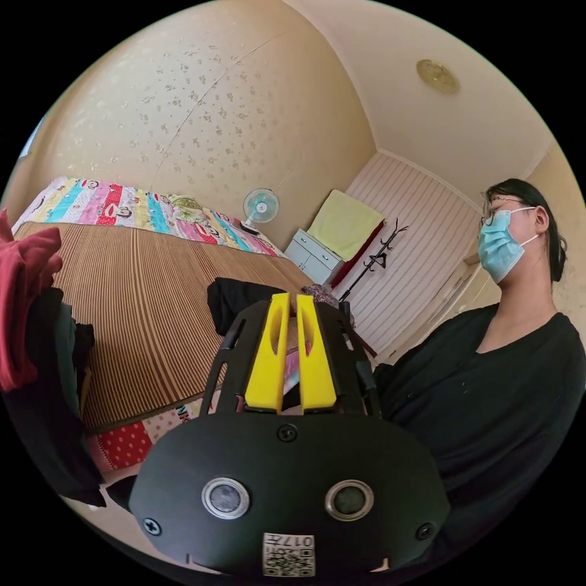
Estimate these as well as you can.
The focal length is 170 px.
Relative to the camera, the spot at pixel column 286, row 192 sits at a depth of two hundred twenty-six centimetres.
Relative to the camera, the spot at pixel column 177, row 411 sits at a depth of thirty centimetres.
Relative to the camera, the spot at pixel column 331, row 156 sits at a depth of two hundred twenty centimetres.
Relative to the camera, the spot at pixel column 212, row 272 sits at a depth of eighty-five centimetres.
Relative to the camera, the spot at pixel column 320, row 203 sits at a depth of two hundred ninety centimetres.
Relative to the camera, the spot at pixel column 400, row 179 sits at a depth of two hundred forty-nine centimetres.
